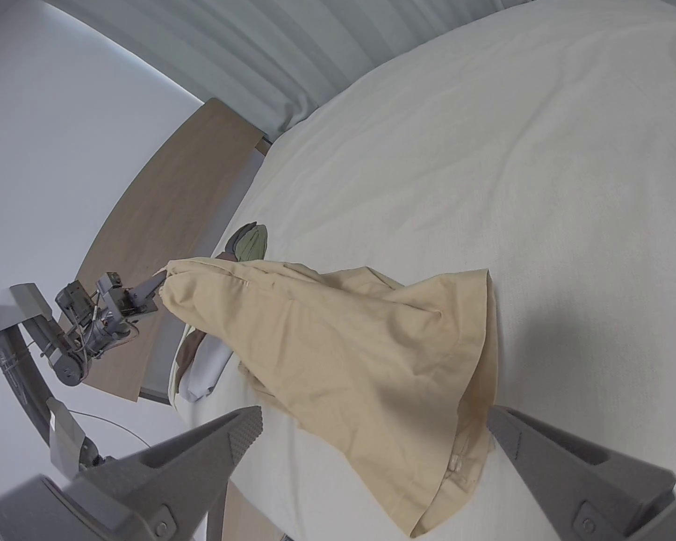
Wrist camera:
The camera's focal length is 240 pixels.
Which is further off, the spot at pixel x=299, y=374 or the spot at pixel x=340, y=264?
The spot at pixel x=340, y=264
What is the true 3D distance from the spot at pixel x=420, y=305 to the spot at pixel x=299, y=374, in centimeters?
14.7 centimetres
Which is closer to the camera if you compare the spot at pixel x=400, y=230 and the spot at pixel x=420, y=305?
The spot at pixel x=420, y=305
